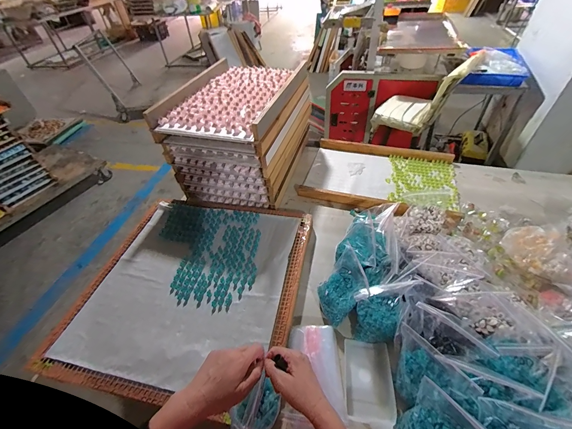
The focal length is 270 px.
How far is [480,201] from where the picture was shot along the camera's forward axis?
0.994m

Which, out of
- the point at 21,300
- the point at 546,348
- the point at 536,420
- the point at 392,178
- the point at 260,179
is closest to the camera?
the point at 536,420

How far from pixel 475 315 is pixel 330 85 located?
1.668m

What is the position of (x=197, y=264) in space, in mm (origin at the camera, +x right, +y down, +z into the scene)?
(-268, 152, 813)

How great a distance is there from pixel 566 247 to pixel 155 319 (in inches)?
44.78

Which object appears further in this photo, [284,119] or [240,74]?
[240,74]

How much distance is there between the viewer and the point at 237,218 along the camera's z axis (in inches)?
36.74

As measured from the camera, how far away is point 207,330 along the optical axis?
68.2cm

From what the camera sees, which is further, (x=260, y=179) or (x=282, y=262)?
(x=260, y=179)

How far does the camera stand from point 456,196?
1.009 metres

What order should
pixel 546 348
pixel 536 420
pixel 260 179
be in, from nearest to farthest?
pixel 536 420
pixel 546 348
pixel 260 179

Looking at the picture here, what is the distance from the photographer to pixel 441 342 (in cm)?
59.6

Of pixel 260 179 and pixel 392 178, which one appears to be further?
pixel 392 178

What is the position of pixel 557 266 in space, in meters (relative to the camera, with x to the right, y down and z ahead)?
(0.737, 0.142, 0.731)

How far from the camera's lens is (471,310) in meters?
0.641

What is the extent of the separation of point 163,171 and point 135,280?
161.2cm

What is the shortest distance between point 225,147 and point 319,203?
41.0 cm

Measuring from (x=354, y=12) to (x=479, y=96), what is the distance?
1.138m

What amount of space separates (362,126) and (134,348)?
202.6 cm

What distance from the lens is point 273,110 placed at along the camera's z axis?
34.28 inches

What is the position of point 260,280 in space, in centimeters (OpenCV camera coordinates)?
(-7.3, 18.8, 76.4)

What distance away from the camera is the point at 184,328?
0.688 meters

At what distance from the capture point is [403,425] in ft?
1.731
